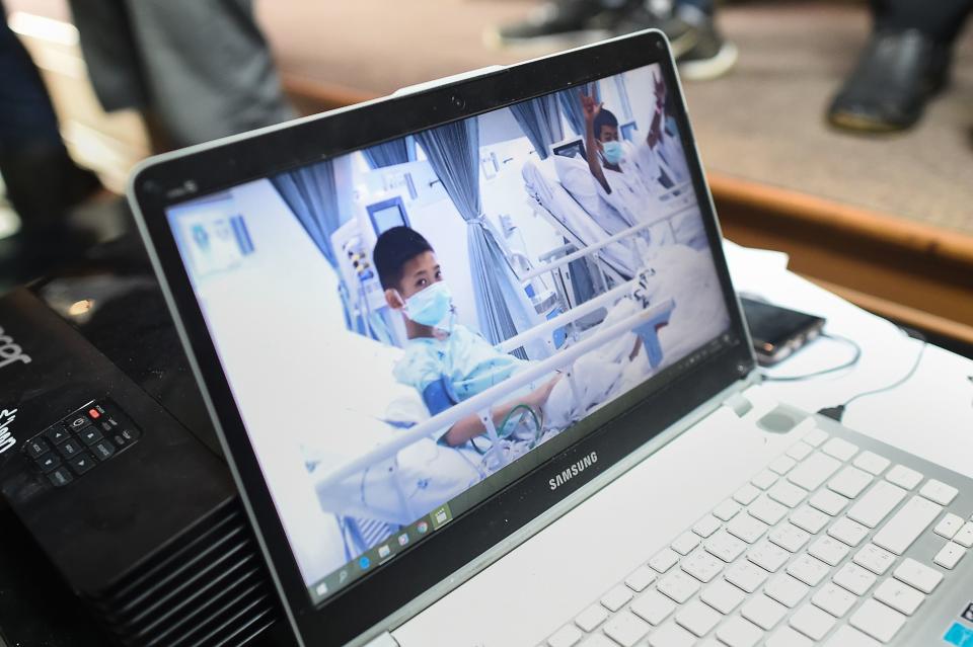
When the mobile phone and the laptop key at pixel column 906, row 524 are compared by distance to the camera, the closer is the laptop key.
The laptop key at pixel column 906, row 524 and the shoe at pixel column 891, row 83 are 94.4cm apart.
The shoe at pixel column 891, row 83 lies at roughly 145.3cm from the camera.
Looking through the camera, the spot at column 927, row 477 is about 71.7cm away.
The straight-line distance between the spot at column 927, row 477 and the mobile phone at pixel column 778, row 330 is 19.7cm.
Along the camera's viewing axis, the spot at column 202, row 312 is 59.5cm out.
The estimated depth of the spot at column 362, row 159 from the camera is 64.5cm.
